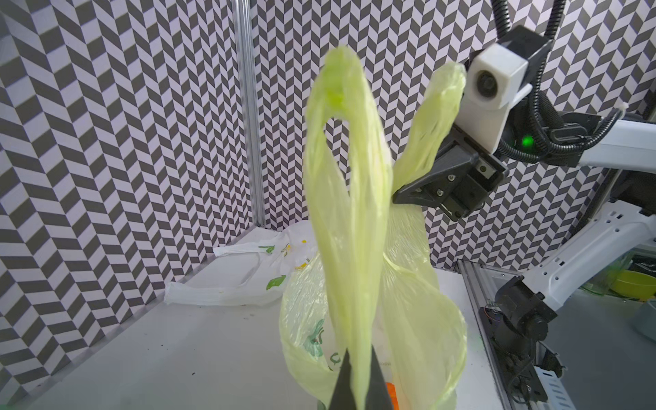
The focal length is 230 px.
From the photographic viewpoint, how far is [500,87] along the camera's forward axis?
170 mm

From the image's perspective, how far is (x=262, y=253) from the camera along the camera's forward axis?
26.97 inches

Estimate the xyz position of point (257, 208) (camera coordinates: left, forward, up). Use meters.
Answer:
(0.308, 0.813, 0.028)

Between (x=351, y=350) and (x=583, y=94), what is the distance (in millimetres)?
749

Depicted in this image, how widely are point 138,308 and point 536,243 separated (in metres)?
1.022

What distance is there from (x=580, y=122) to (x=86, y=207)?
726mm

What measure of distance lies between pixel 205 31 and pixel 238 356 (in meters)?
0.643

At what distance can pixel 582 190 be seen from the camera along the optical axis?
0.598 metres

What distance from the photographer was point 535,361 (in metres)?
0.438

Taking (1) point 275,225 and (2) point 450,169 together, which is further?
(1) point 275,225

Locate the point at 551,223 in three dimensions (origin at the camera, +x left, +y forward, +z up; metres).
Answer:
(-0.583, 0.646, -0.014)

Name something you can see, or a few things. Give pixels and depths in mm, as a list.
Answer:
- white bag [227,294]: 518 mm

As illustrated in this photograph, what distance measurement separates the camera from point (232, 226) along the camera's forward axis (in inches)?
28.81

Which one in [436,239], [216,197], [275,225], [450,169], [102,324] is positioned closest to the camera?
[450,169]

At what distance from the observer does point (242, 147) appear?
0.710 m

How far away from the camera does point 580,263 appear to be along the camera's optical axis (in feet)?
1.225

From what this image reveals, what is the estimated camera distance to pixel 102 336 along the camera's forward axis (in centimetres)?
42.3

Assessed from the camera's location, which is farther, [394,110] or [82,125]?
[394,110]
